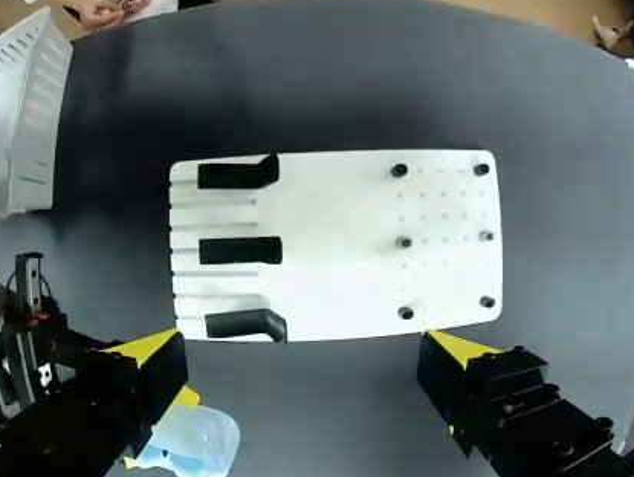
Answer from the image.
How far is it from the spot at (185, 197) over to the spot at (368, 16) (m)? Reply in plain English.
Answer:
Straight line: 0.255 m.
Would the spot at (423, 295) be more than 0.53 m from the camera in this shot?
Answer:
No
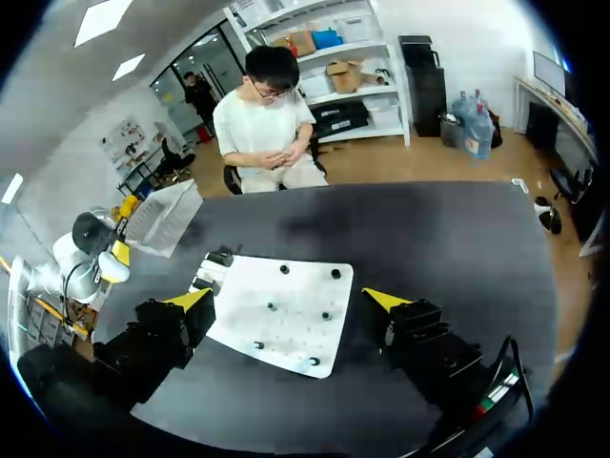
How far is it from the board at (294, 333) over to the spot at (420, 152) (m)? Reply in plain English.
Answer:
Straight line: 1.806 m.
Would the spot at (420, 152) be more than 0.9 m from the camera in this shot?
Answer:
Yes
